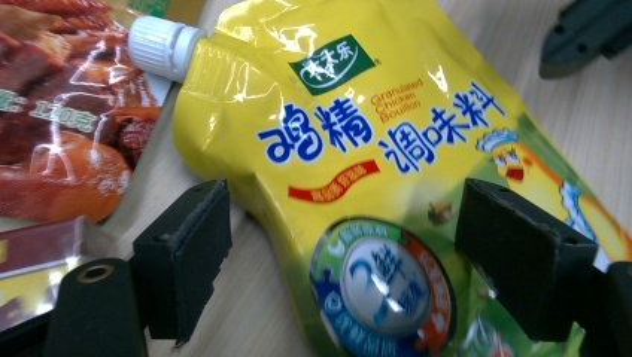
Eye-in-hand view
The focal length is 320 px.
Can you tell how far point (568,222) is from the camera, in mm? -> 105
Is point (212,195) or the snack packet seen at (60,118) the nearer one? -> point (212,195)
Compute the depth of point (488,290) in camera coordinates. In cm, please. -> 8.5
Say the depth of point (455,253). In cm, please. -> 8.9
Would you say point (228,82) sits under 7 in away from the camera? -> Yes.
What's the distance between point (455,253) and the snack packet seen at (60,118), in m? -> 0.133
